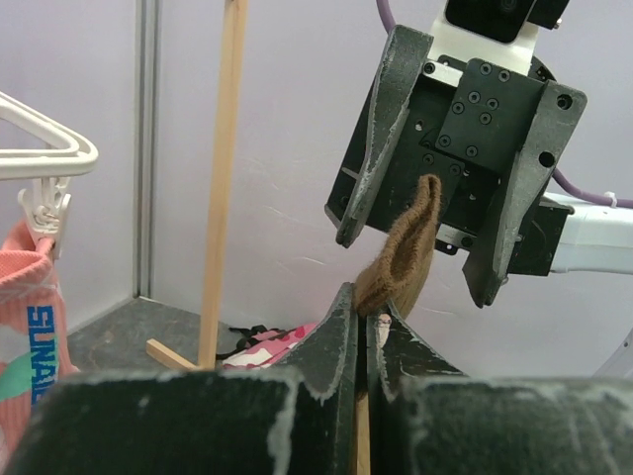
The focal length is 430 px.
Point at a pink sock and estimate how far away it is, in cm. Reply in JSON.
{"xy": [6, 350], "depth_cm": 25.5}
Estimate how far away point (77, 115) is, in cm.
67.1
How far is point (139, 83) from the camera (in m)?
0.766
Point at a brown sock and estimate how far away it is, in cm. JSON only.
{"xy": [390, 279], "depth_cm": 11.7}
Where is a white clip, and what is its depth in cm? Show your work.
Pixel: (44, 202)
Edges: (26, 220), (66, 218)
Size in the image = √((66 - 26)² + (220 - 218)²) = 40 px
True size ≈ 2.6 cm
Distance = focal length × true size / size in the image = 430 × 2.6 / 40 = 27.9 cm
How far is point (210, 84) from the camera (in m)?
0.760
